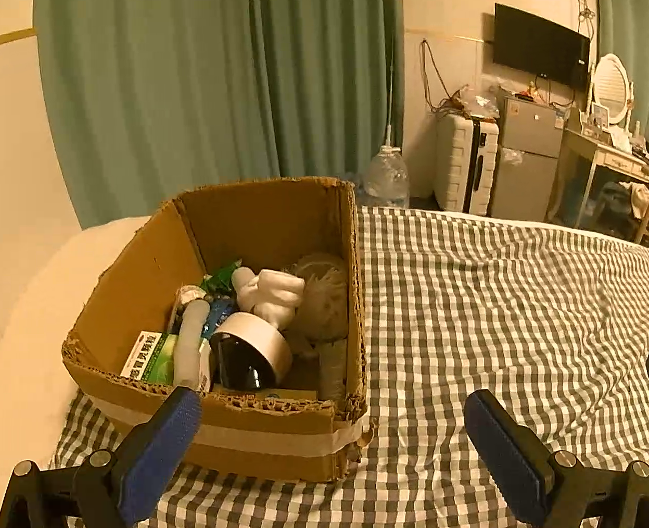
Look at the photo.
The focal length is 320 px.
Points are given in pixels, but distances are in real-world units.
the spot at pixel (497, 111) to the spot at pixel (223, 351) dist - 169.7cm
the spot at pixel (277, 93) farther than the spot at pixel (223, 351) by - 151.0cm
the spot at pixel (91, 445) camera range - 23.9cm
